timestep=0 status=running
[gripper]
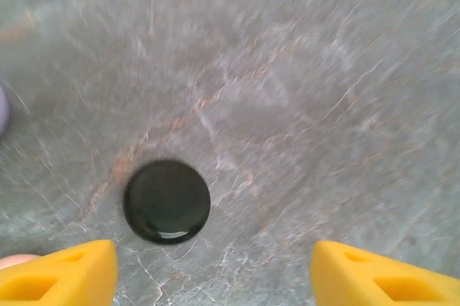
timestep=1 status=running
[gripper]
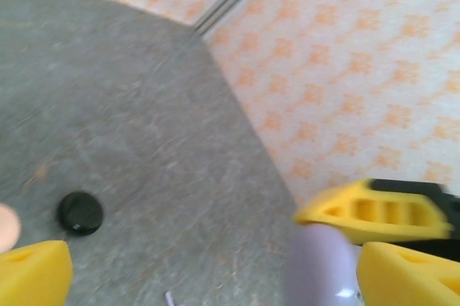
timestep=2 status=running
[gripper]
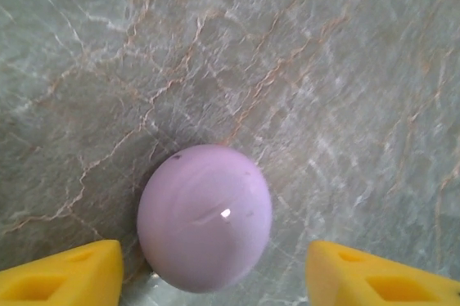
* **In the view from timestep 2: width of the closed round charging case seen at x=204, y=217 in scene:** 45 millimeters
